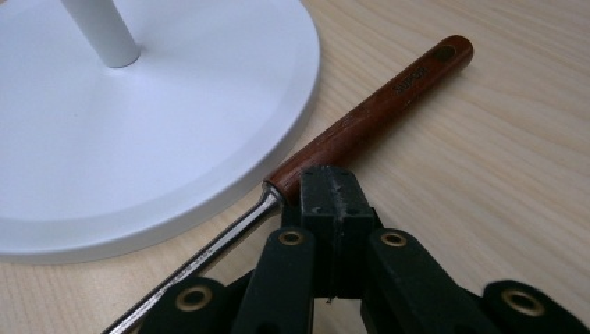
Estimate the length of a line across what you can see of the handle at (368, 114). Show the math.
Real span: about 1.6 cm
Edge pixels: (360, 103), (383, 133)
Span in pixels = sqrt((383 - 360)^2 + (133 - 103)^2) = 38 px
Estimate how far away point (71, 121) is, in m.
0.14
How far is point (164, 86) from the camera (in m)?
0.15
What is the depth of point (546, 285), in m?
0.10
